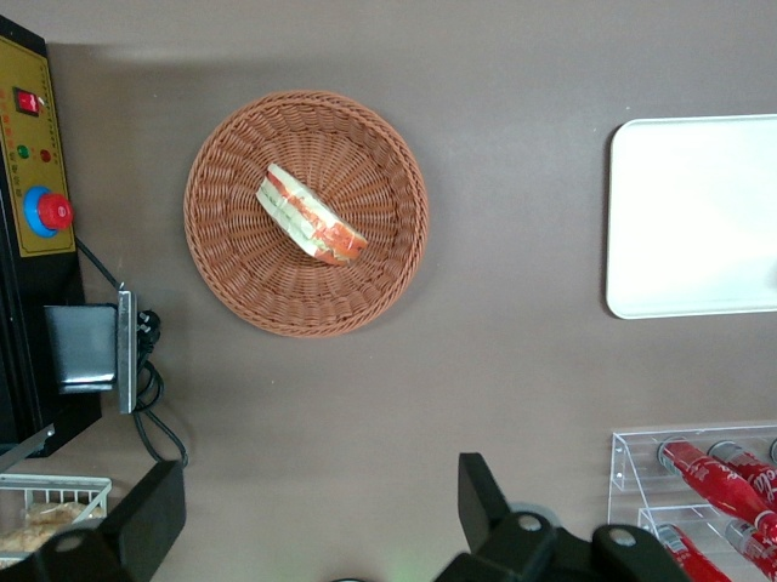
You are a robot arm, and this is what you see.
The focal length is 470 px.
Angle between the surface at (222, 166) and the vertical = 37 degrees
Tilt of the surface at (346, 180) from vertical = 89 degrees
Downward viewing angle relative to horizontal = 82 degrees
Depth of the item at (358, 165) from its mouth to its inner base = 1.7 inches
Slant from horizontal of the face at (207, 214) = 53 degrees
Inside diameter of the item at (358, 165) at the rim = 10.9 inches
